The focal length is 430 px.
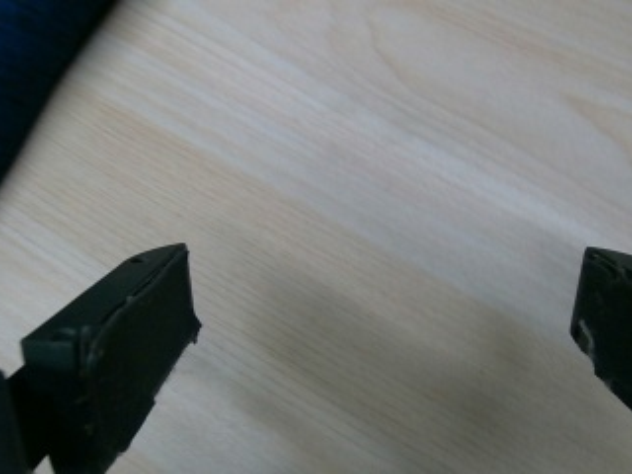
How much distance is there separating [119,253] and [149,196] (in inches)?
0.79

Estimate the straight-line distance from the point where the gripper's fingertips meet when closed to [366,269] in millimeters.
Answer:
16

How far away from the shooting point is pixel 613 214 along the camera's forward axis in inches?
4.78

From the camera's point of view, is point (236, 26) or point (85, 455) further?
point (236, 26)

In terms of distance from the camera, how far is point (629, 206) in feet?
0.398

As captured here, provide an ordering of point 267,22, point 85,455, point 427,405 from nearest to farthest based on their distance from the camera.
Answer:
point 85,455 → point 427,405 → point 267,22

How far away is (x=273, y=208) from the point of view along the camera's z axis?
135 mm

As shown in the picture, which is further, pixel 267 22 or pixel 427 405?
pixel 267 22

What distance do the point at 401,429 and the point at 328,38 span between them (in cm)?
12.6

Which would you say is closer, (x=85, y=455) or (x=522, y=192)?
(x=85, y=455)

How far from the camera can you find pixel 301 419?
119 mm

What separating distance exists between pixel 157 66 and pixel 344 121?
6.9 cm

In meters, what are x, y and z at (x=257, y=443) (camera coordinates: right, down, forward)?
(-0.016, 0.057, 0.119)

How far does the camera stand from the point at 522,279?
120mm

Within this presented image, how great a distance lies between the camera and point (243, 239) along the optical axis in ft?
0.437

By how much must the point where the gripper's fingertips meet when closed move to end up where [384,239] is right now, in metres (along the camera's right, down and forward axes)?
(0.004, -0.006, 0.016)

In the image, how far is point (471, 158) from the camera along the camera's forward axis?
131mm

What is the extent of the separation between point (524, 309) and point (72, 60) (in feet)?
0.564

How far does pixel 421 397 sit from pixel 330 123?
0.088m

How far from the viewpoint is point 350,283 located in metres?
0.126

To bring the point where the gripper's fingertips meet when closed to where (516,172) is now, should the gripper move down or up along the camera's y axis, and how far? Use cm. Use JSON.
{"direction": "up", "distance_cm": 2.6}

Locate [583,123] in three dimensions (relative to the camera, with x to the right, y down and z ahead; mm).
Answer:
(84, -36, 129)

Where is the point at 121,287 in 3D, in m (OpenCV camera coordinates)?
(-0.032, 0.008, 0.072)

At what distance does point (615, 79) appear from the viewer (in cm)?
13.1

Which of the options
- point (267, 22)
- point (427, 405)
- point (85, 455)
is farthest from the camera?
point (267, 22)

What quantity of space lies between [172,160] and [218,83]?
0.031 metres

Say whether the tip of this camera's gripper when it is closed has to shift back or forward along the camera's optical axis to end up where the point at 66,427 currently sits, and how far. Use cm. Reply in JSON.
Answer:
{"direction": "back", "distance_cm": 5.0}
